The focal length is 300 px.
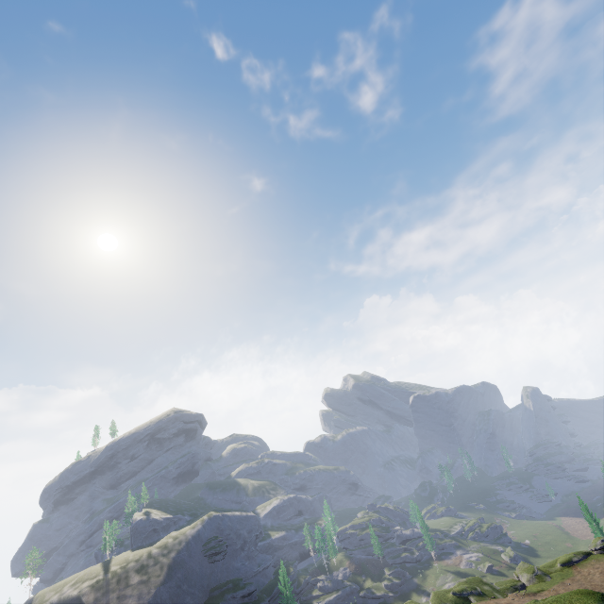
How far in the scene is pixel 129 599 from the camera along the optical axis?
7269 centimetres

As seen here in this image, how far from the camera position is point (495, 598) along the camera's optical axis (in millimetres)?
43938

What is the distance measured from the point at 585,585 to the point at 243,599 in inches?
2951

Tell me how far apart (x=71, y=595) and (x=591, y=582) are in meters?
108

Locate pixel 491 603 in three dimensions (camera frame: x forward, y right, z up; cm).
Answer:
(4222, 2645, -4215)

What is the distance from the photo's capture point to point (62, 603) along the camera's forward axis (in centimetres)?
7331

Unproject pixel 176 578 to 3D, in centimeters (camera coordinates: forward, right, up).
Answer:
(7931, -3309, -7274)

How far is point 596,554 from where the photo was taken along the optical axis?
50156 millimetres

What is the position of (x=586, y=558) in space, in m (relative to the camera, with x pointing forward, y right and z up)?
(49.94, 47.05, -42.37)

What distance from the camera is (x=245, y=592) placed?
256 ft

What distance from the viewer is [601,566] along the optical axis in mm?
46906

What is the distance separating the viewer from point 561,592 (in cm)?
4356

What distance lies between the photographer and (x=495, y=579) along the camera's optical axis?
259 feet

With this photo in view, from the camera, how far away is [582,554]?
50.5 m
